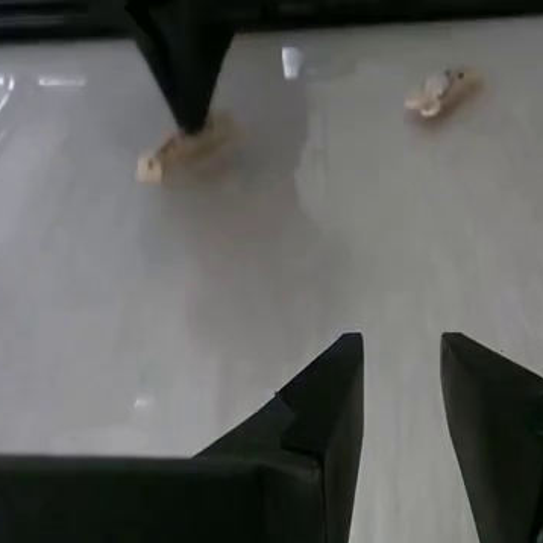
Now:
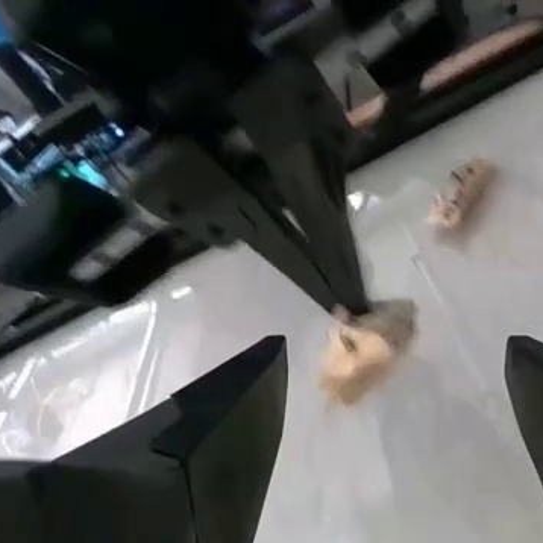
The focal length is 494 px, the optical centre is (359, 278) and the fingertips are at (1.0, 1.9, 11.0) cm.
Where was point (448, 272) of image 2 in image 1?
[405, 157]
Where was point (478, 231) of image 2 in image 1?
[449, 131]
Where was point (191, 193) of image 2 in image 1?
out of view
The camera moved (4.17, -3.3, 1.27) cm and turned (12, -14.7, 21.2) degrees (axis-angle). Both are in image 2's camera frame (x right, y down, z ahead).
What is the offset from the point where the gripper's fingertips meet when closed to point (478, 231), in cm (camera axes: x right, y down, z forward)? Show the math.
Match in image 1: (449, 131)
Lens distortion: small
With the camera's turn undone = (449, 131) rotated by (-12, 14.7, -21.2) degrees = (535, 184)
Disparity in x = 535 - 478 = 57 px
Pixels from centre = 535 - 359 = 176 px
Depth = (focal length * move right - pixels from centre * move ahead) / disparity = (494 * 4.17 - 176 * 1.27) / 57 = (2059.98 - 223.52) / 57 = 1836.46 / 57 = 32.2 cm
Right of the camera = (x - centre x) * depth / focal length = (478 - 359) * 32.2 / 494 = 7.8 cm
Down from the camera = (y - centre y) * depth / focal length = (231 - 278) * 32.2 / 494 = -3.1 cm
From the fingertips = (right, down, depth) - fingertips = (7.8, -3.1, 32.2) - (1.0, 1.9, 11.0) = (6.8, -5.0, 21.2) cm
Would closing now pinch that exact spot? no
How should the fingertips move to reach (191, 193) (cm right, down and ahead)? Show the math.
Match in image 1: out of view, so can't triangulate
Depth: about 15.6 cm
Right of the camera = (x - centre x) * depth / focal length = (191 - 359) * 15.6 / 494 = -5.3 cm
Down from the camera = (y - centre y) * depth / focal length = (193 - 278) * 15.6 / 494 = -2.7 cm
From the fingertips = (right, down, depth) - fingertips = (-5.3, -2.7, 15.6) - (1.0, 1.9, 11.0) = (-6.3, -4.6, 4.6) cm
Would closing now pinch that exact spot? no
